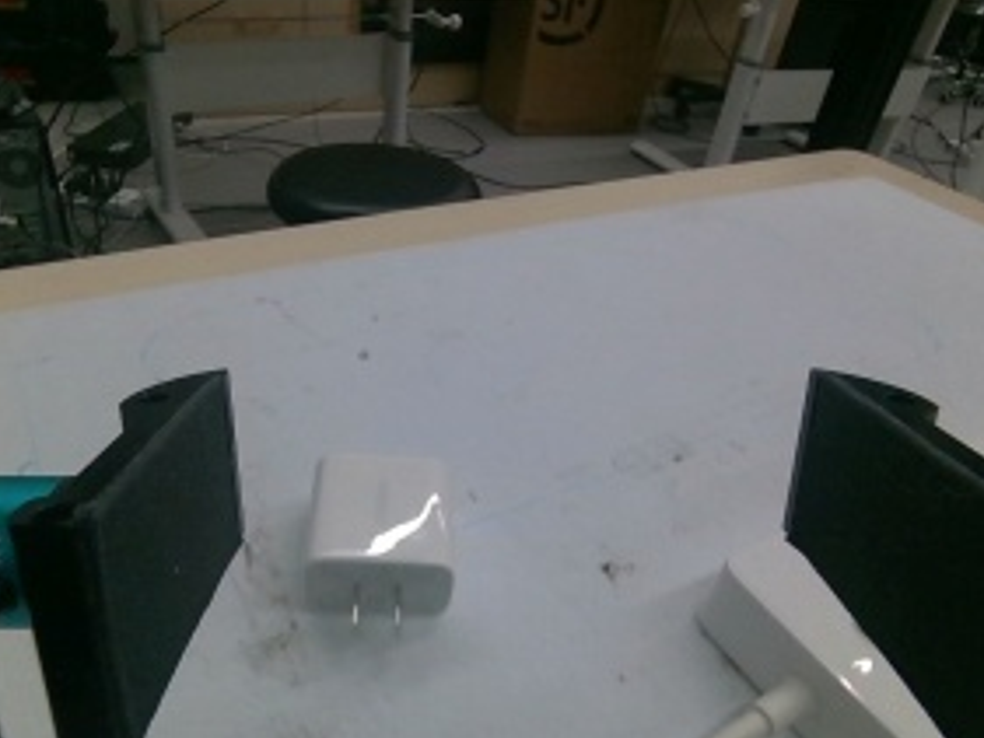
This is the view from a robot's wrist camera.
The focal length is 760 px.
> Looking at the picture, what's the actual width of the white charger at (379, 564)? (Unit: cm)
approx. 4.3 centimeters
